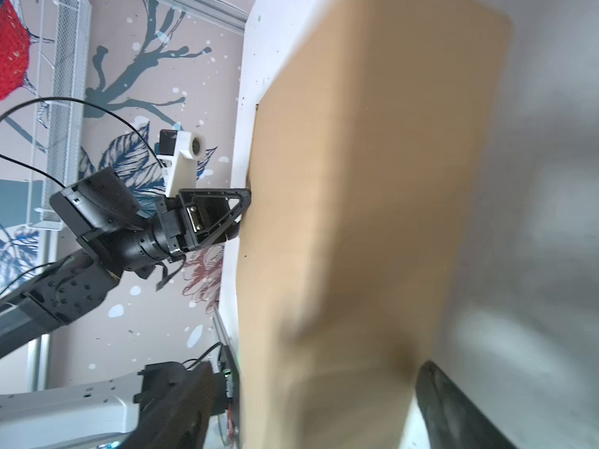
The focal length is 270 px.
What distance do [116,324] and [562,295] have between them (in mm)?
862

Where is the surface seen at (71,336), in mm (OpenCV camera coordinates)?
(-543, 251, 676)

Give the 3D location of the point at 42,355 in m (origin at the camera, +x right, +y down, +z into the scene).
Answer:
(-0.574, 0.275, 0.641)

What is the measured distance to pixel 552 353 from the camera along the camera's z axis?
94mm

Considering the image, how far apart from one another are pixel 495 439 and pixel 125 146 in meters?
0.809

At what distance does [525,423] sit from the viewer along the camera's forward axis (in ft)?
0.331

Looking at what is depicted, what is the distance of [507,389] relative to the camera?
0.352ft

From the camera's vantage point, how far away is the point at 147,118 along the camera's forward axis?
68.9 cm

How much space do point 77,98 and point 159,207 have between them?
1.589 ft

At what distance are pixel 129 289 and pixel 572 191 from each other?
83.3 cm

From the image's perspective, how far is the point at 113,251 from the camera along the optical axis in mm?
359

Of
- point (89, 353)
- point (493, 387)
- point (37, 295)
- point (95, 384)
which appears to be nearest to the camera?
point (493, 387)

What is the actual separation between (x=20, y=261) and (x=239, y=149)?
52.2 cm

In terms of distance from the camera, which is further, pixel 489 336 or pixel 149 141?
pixel 149 141

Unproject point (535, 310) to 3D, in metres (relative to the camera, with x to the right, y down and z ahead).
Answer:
(0.094, 0.032, 0.100)

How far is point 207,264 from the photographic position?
0.779m

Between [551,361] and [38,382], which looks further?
[38,382]

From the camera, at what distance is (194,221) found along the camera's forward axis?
31.2 cm

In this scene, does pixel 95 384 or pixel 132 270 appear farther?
pixel 95 384

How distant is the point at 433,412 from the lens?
0.264ft

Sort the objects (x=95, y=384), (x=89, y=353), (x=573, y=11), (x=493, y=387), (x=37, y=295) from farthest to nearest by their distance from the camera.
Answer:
(x=89, y=353), (x=95, y=384), (x=37, y=295), (x=493, y=387), (x=573, y=11)

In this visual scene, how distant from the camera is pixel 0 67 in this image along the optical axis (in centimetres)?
58.3

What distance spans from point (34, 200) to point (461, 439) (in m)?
0.828
